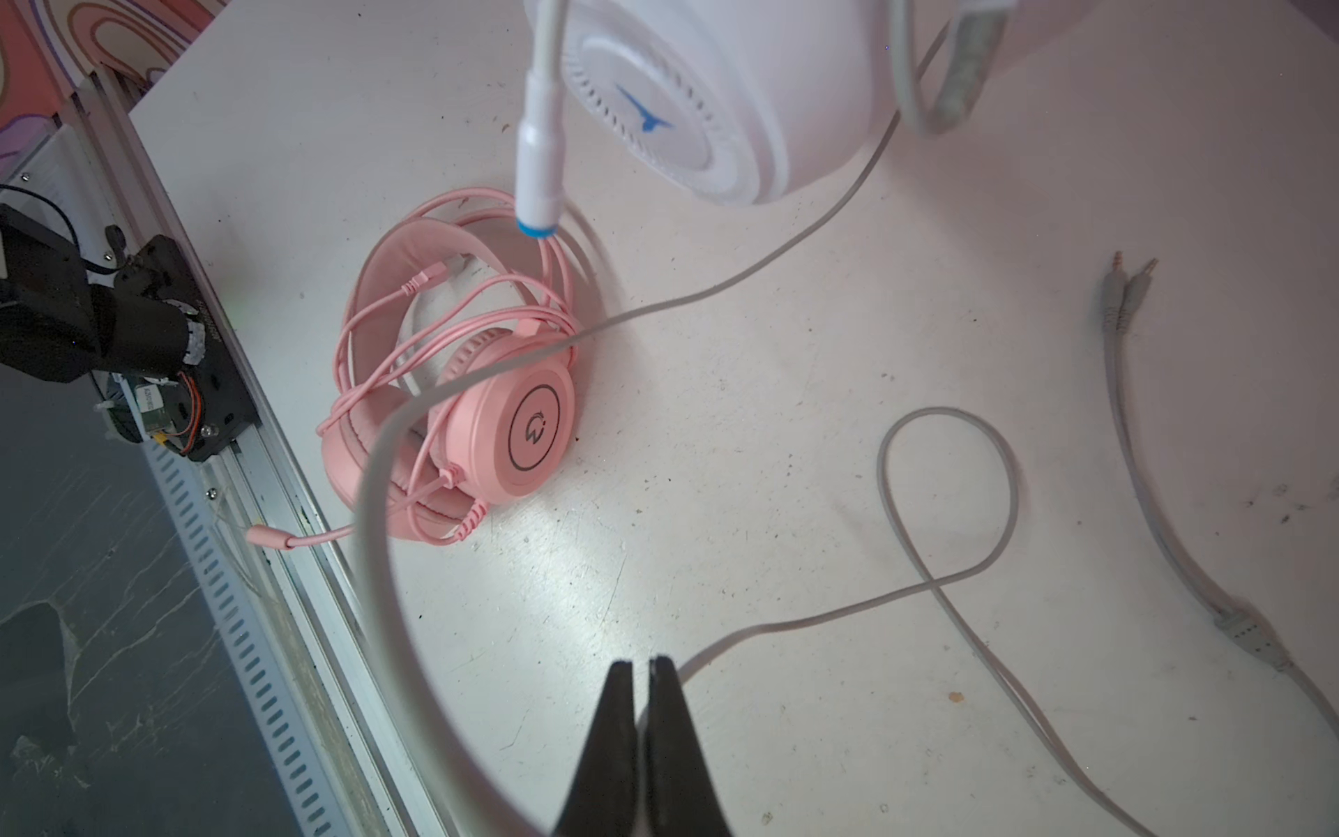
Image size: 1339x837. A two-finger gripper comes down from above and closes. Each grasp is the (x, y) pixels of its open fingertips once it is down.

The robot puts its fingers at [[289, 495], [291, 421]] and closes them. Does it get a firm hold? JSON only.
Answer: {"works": false, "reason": "misses"}

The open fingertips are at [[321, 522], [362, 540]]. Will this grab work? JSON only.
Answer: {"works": false, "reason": "too_narrow"}

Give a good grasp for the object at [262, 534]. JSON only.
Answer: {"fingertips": [[340, 559], [342, 503]]}

